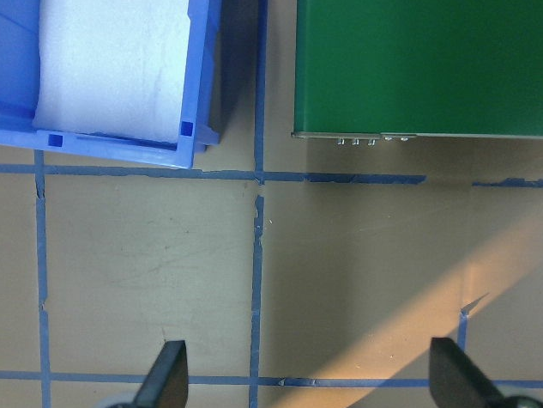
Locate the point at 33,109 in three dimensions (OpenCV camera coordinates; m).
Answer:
(-0.240, -0.095, 0.401)

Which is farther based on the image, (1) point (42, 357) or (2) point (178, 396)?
(1) point (42, 357)

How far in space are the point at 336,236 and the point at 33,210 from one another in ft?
1.112

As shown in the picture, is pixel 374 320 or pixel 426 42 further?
pixel 374 320

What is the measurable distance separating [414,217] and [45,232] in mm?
414

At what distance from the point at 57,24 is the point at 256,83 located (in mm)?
205

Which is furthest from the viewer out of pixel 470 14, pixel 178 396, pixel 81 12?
pixel 81 12

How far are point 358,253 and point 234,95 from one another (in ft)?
0.731

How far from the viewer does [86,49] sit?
0.397m

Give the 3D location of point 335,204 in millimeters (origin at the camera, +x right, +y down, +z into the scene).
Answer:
(72, 1, 445)

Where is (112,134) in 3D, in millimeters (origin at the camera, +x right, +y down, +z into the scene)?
(-160, -70, 403)

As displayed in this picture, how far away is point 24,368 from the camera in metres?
0.462

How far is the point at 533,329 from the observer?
46.3 centimetres

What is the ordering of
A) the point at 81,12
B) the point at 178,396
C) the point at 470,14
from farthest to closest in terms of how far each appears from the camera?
the point at 81,12
the point at 470,14
the point at 178,396

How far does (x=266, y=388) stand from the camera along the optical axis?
0.467m

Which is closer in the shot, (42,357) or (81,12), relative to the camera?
(81,12)

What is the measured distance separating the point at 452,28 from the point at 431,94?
61mm

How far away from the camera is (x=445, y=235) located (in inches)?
17.72

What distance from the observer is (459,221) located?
0.448 m

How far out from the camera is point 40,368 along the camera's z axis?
1.517ft

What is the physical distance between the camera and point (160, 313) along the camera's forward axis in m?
0.457

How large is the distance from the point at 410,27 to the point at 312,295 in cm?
29.2

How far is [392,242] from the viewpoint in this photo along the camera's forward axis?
45.0cm
